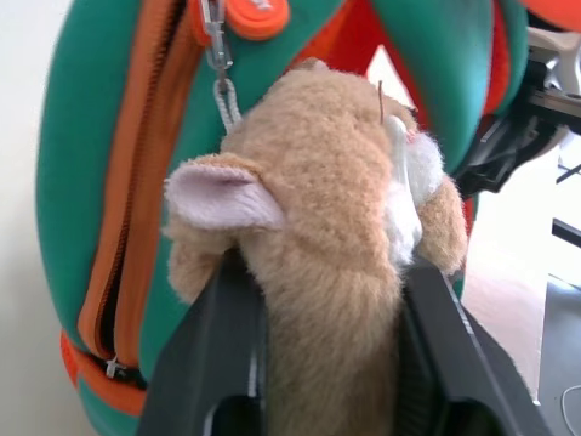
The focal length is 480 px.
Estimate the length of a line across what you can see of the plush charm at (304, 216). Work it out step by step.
Actual span ≈ 5.3 cm
Opposite edges: (250, 110), (393, 390)
Span in the image = √((393 − 250)² + (390 − 110)²) = 314 px
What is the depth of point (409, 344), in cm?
6.6
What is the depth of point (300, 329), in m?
0.069
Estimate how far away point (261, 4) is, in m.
0.095
